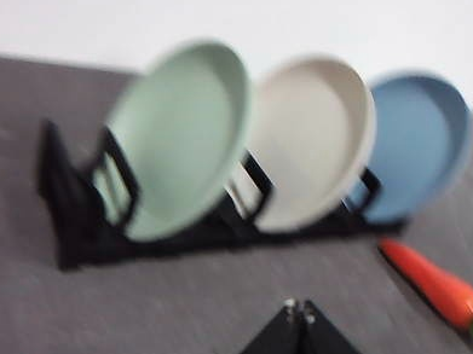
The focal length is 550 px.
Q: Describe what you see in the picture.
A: A black rack holds a green, a cream and a blue plate upright on a grey surface, with a red-orange object lying to the right and a dark gripper tip at the bottom edge.
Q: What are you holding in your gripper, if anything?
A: Nothing that I can see.
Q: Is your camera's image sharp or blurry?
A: It's blurry.
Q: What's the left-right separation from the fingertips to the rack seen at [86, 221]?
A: Left 0.189 metres.
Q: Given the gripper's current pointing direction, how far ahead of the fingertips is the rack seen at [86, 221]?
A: 0.339 metres.
